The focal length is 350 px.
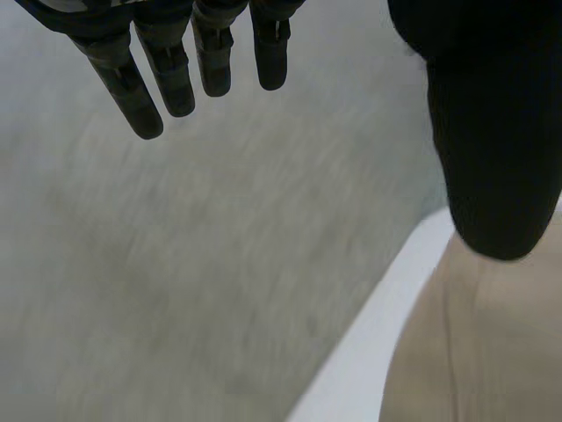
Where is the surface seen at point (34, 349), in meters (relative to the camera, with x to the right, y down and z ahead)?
(-0.357, 0.196, 0.494)

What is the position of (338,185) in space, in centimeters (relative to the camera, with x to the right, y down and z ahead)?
(14.1, -7.2, 86.0)

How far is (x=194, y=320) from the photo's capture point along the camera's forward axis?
1.968 ft

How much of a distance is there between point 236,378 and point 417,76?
3.652 feet

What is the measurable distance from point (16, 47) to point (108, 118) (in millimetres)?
211

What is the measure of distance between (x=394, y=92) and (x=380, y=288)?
2.178ft

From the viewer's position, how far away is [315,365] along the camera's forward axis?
0.66 meters

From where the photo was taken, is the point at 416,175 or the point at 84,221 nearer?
the point at 84,221

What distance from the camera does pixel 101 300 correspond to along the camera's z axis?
552 mm

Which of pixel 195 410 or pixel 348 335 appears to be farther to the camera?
pixel 348 335

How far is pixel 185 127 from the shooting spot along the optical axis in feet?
2.44

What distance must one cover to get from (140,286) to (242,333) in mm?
199

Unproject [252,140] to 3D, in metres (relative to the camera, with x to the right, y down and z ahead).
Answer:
(-0.068, -0.171, 0.803)

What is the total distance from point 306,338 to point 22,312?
472 mm

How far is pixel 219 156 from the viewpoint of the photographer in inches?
29.55

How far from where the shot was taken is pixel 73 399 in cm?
49.0

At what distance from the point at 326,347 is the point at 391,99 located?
78.5 cm

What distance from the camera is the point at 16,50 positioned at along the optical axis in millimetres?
653

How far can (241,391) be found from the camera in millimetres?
587

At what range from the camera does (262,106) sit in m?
0.85

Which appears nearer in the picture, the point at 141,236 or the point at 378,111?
the point at 141,236

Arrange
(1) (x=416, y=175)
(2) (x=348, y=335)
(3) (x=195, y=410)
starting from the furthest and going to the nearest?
(1) (x=416, y=175), (2) (x=348, y=335), (3) (x=195, y=410)

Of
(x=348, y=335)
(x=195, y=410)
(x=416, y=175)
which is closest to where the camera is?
(x=195, y=410)
